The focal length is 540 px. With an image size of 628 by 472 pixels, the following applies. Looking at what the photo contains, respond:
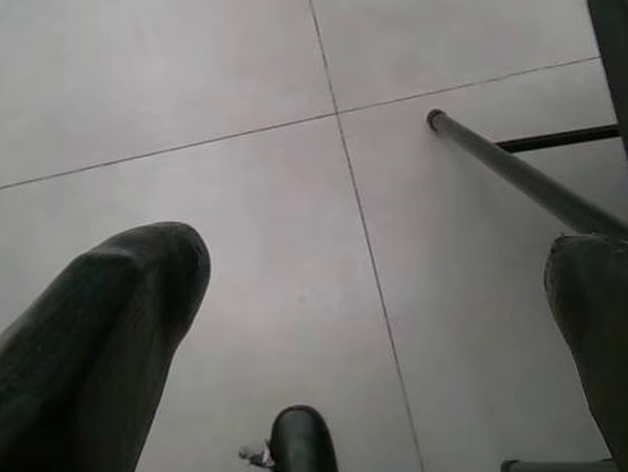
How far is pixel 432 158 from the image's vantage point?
0.68m

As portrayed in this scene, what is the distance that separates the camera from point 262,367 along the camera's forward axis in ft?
2.13

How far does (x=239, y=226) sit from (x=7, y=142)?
328 millimetres

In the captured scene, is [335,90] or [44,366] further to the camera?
[335,90]

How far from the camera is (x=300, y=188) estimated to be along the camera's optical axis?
681 mm

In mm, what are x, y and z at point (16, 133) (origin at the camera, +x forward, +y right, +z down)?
(713, -389, -135)

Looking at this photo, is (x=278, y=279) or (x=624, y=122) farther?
(x=278, y=279)

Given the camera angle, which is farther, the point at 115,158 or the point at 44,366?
the point at 115,158

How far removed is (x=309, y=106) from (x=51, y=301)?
0.66 metres

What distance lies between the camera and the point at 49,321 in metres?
0.07

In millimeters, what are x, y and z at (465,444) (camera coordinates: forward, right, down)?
(623, 175, 240)

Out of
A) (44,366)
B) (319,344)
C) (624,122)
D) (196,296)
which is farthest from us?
(319,344)

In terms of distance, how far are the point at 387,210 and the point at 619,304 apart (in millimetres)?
597

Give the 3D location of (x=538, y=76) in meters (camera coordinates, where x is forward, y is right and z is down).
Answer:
(0.689, 0.298, -0.212)

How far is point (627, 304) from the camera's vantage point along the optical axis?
0.248 ft

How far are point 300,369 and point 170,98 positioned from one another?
0.39 meters

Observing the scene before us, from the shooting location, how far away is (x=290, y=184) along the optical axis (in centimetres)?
68.3

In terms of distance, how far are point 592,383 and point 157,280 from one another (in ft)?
0.23

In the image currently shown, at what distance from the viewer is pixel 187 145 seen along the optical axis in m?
0.70

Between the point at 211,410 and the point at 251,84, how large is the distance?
411 millimetres

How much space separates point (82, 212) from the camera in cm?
69.0

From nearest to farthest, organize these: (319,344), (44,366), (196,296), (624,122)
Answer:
(44,366) → (196,296) → (624,122) → (319,344)

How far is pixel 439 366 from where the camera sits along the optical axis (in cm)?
63.8
